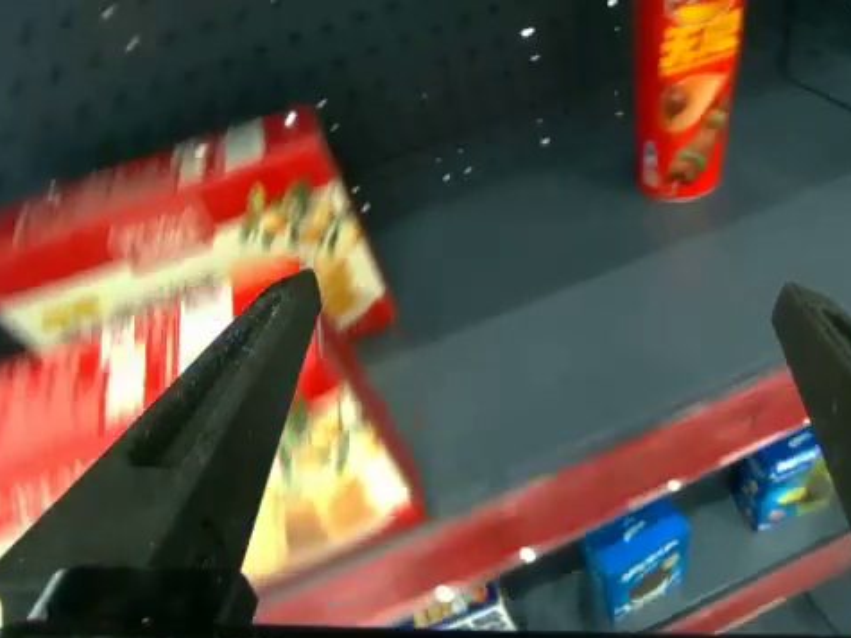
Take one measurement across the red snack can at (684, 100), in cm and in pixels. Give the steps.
Actual size ≈ 6.5 cm
Edges: (636, 100), (730, 100)
Apparent size = 730 - 636 = 94 px
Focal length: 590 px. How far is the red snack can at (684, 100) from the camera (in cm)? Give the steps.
Depth = focal length · actual size / apparent size = 590 · 6.5 / 94 = 40.8 cm
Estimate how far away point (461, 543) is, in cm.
32.2
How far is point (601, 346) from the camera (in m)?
0.380
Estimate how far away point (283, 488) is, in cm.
25.1
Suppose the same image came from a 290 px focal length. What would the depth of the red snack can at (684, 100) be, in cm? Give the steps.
Depth = focal length · actual size / apparent size = 290 · 6.5 / 94 = 20.1 cm
